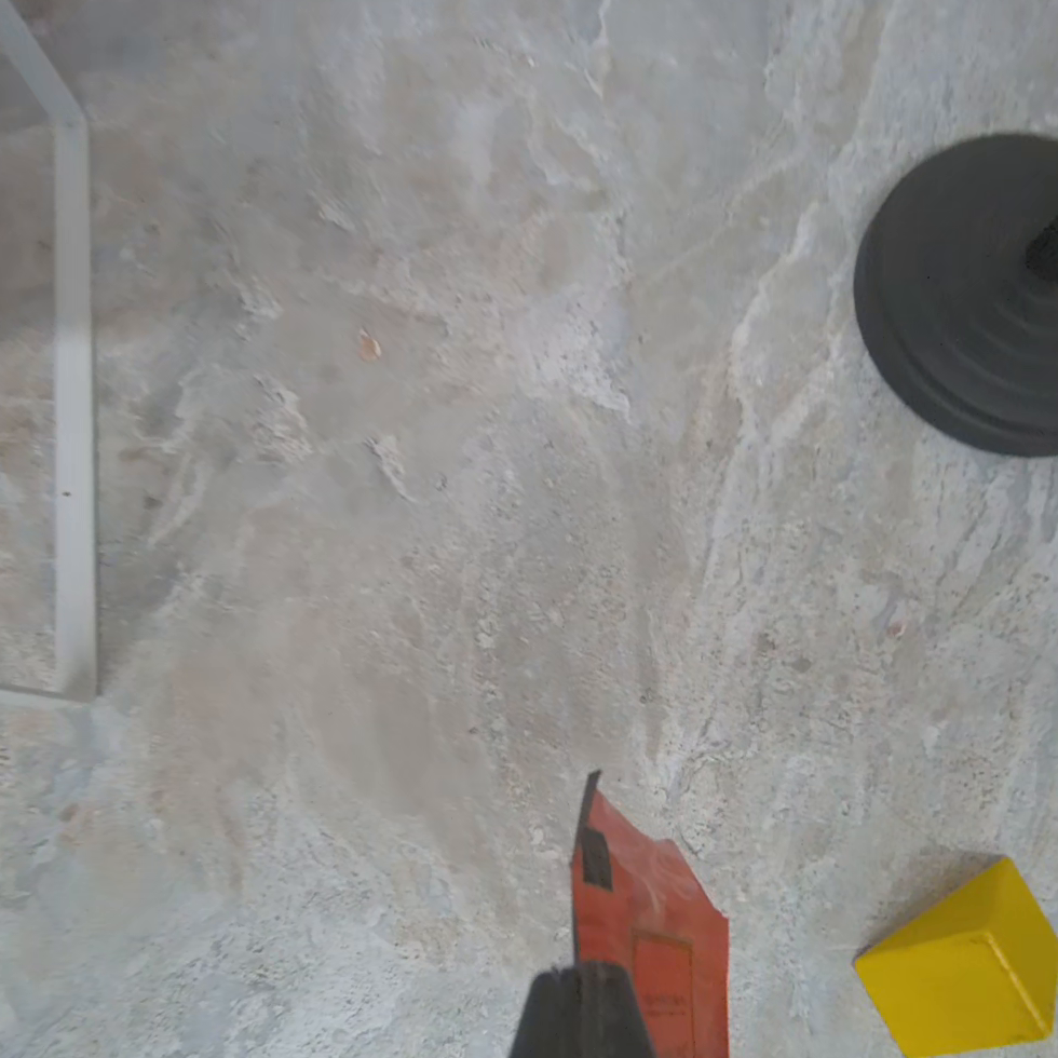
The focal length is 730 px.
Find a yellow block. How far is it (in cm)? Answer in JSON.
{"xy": [961, 958], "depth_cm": 19.7}
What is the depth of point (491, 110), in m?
0.276
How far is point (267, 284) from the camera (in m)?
0.259
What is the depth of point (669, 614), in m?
0.238
